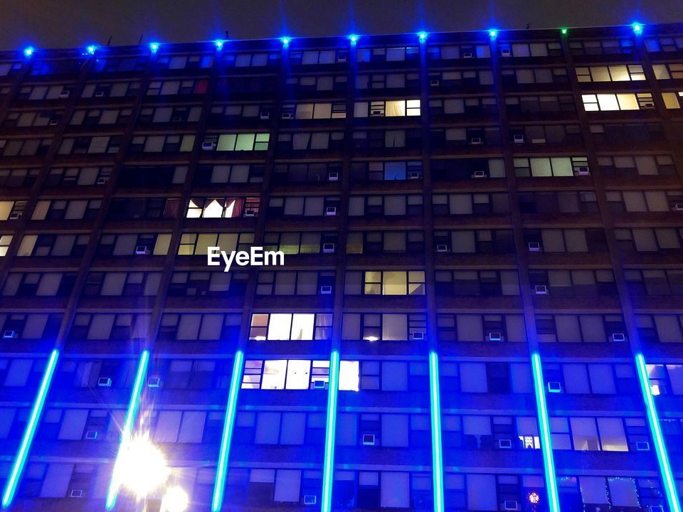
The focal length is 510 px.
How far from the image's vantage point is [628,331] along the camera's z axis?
94.8ft

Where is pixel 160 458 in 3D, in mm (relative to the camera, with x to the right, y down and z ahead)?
(-9711, 10841, 27244)

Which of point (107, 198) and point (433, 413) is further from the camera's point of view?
point (107, 198)

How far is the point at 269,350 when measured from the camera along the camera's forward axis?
2948cm

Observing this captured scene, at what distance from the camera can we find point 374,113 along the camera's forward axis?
37.9 m

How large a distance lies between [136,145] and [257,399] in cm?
2162

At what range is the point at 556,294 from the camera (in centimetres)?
3036

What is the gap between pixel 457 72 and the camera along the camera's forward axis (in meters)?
39.2

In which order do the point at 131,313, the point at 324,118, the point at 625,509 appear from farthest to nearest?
the point at 324,118 > the point at 131,313 > the point at 625,509

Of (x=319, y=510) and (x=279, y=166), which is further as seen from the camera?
(x=279, y=166)

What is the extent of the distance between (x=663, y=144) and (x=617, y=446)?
2023 centimetres

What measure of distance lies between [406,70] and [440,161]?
8.85m

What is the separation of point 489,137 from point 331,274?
49.3ft

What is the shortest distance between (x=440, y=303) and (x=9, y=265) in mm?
27820

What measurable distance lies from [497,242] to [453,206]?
12.1ft

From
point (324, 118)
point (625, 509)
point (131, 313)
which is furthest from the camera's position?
point (324, 118)

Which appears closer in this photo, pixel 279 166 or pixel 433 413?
pixel 433 413

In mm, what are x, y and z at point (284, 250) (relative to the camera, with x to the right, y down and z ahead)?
(-3635, -343, 32778)

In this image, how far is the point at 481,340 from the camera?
2934 cm

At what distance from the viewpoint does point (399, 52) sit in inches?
1590

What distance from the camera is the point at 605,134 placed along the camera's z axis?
35.7m

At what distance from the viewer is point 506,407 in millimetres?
27566

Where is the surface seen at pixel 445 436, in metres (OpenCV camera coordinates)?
(5.48, 9.51, 27.29)
